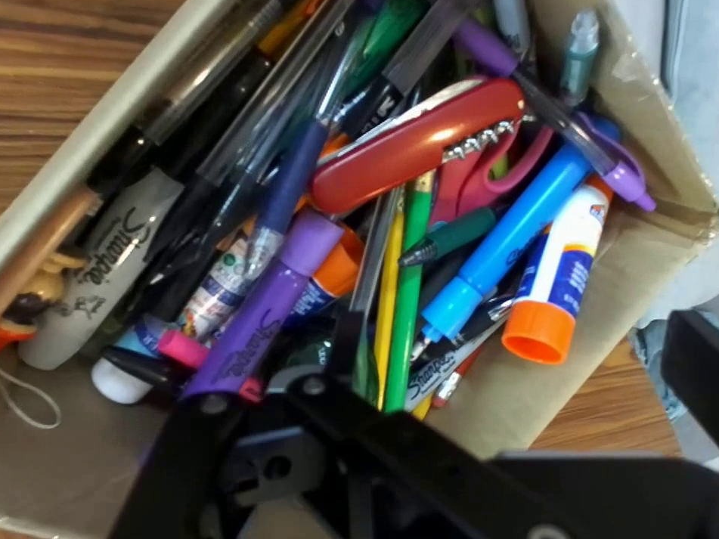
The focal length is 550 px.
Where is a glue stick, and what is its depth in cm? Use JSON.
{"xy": [559, 267], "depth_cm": 22.8}
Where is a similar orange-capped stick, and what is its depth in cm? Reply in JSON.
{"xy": [336, 267], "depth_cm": 21.1}
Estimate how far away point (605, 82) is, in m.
0.21
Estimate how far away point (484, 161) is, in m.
0.23
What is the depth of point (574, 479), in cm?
9.1
